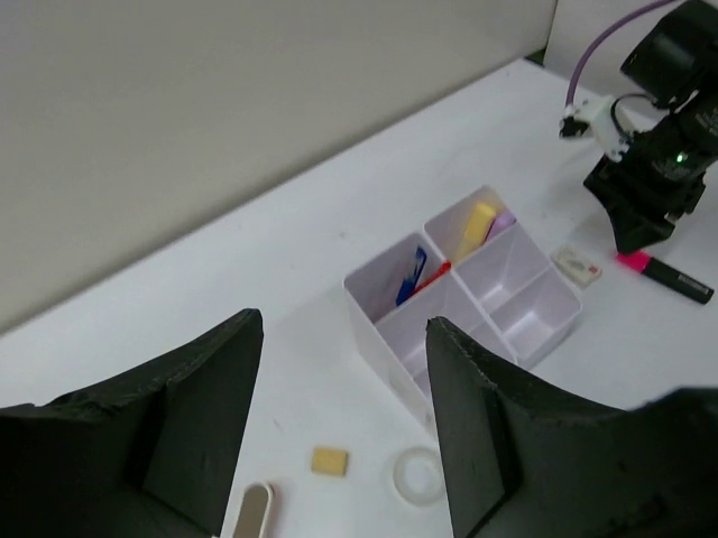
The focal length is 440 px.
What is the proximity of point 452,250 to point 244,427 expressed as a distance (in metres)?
0.397

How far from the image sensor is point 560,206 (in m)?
0.607

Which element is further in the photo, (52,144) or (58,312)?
(58,312)

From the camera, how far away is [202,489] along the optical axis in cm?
9.6

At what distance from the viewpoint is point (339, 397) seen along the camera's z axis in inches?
18.59

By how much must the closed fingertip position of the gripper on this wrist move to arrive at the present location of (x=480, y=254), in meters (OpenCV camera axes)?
(0.128, -0.035, 0.292)

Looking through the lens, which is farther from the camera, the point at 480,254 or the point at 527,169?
the point at 527,169

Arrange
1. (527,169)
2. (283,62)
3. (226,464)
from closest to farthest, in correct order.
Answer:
1. (226,464)
2. (283,62)
3. (527,169)

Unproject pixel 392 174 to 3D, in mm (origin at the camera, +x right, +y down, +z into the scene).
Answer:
(50, -151, 674)

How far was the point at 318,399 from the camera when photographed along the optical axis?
18.63 inches

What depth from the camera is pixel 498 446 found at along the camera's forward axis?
69 millimetres

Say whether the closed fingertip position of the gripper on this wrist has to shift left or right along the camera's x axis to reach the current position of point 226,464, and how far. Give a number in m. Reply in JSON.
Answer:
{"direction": "left", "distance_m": 0.028}

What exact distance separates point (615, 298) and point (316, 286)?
1.178 feet

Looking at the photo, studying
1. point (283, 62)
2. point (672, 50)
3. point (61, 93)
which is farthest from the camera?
point (283, 62)

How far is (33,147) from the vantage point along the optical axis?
443 mm

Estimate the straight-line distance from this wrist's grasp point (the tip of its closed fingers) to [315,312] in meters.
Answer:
0.392

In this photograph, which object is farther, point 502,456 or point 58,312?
point 58,312

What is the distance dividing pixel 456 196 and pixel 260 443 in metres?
0.416

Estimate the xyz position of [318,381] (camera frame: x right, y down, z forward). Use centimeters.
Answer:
(-4.5, 12.0, 48.5)

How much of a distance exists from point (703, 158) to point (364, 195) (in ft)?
1.307

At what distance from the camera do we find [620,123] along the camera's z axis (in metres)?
0.460

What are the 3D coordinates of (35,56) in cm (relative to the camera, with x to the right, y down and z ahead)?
(-29.4, -19.7, 39.7)

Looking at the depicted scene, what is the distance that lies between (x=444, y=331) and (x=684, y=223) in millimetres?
610

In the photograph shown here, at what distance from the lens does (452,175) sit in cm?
66.2

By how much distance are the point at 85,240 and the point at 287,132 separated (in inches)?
11.89

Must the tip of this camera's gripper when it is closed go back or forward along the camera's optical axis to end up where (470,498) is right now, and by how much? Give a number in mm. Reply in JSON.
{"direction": "back", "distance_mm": 63}

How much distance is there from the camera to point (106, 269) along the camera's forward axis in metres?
0.595
